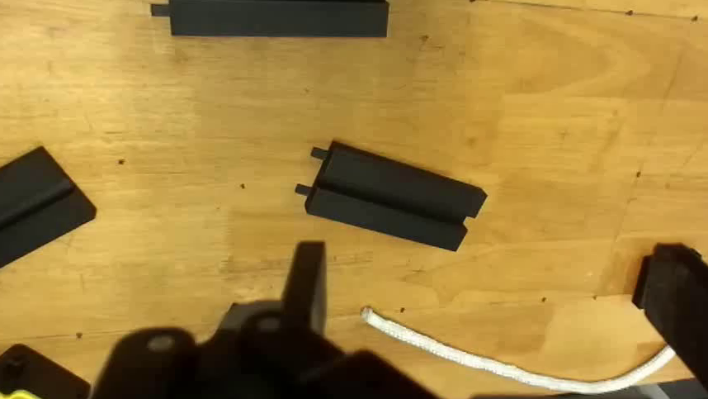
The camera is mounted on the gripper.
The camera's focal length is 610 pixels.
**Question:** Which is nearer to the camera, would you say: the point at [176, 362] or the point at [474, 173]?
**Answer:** point at [176, 362]

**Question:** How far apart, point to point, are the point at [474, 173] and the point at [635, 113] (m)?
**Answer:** 0.160

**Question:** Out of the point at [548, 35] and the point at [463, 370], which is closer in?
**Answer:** point at [548, 35]

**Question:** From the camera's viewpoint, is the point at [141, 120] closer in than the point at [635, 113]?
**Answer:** yes

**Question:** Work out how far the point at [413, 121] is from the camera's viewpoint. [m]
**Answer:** 0.497

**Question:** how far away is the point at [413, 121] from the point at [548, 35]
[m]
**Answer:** 0.129

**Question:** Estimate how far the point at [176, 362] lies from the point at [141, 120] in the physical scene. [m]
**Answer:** 0.381

